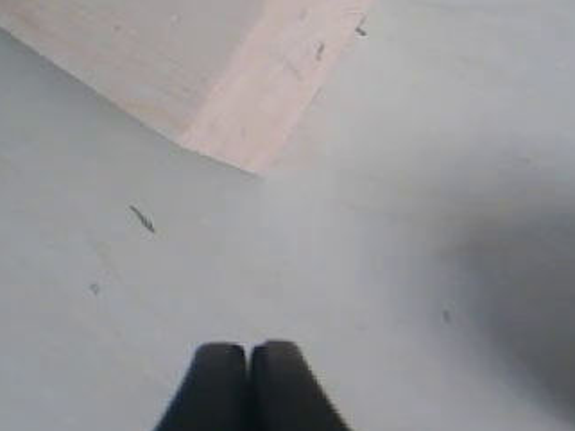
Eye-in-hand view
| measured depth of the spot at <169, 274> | 33 centimetres |
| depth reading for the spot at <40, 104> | 35 centimetres |
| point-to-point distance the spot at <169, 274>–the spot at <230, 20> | 12 centimetres |
